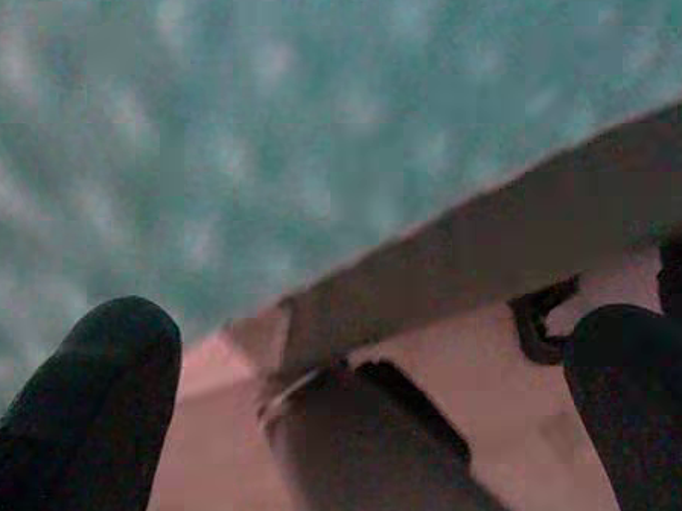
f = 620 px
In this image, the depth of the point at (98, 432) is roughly seven centimetres.
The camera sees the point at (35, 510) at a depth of six centimetres.
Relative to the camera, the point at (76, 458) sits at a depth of six centimetres.
